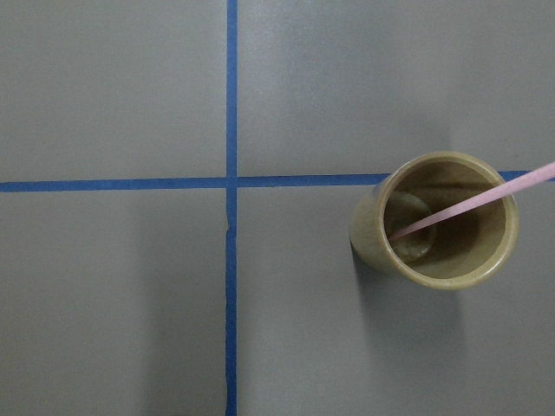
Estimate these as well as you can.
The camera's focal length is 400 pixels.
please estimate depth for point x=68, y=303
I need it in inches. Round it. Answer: ~15 inches.
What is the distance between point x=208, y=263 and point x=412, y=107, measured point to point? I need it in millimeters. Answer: ~239 millimeters.
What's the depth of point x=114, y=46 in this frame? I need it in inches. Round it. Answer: ~16 inches.
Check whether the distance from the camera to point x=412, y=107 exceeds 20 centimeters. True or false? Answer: True.
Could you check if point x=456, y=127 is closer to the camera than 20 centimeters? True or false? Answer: False.
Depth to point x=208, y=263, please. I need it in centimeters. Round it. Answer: ~37 centimeters.
